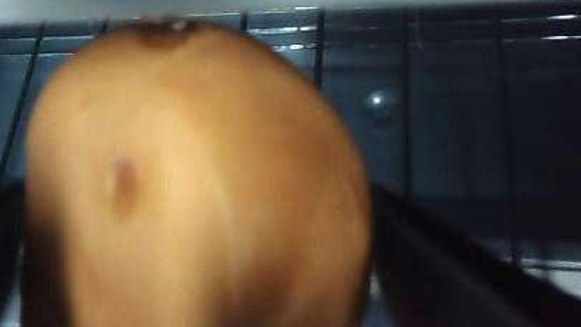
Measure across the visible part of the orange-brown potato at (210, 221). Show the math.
Physical size ~ 5.9 cm
Edge pixels: (26, 221), (370, 221)
Apparent size = 370 - 26 = 344 px
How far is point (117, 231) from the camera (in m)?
0.100
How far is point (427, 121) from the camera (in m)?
0.212
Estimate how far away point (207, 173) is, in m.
0.098
